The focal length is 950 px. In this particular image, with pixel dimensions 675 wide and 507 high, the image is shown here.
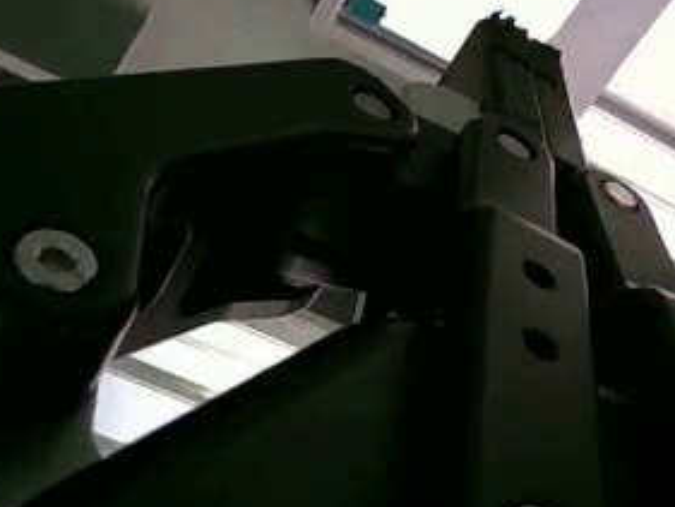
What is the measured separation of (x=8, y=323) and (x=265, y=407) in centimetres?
2.0

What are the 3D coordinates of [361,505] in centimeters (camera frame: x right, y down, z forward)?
(0.2, 1.8, 7.2)

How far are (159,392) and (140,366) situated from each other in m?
0.011

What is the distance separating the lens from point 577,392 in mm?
82

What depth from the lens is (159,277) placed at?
0.350ft

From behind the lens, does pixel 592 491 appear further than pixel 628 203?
No

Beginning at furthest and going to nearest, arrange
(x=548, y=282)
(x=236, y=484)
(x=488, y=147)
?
1. (x=488, y=147)
2. (x=548, y=282)
3. (x=236, y=484)

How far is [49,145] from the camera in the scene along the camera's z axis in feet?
0.290

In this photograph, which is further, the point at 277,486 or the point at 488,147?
the point at 488,147

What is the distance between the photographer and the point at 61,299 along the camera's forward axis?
0.075 meters

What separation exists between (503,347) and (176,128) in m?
0.040

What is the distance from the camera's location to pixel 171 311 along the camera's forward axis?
0.111 m

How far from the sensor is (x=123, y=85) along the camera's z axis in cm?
10.0

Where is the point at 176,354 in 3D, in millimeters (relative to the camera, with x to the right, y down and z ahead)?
(-51, 32, 315)

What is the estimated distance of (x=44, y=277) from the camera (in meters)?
0.076

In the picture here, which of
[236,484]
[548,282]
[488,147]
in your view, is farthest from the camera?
[488,147]

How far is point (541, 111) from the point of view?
0.465ft

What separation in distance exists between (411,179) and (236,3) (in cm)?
12.7

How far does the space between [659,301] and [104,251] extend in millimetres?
58

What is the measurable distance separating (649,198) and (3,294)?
221 mm

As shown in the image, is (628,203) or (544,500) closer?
(544,500)

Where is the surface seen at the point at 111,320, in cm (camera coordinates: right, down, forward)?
(-1.7, 0.5, 7.6)

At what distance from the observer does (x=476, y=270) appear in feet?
0.301
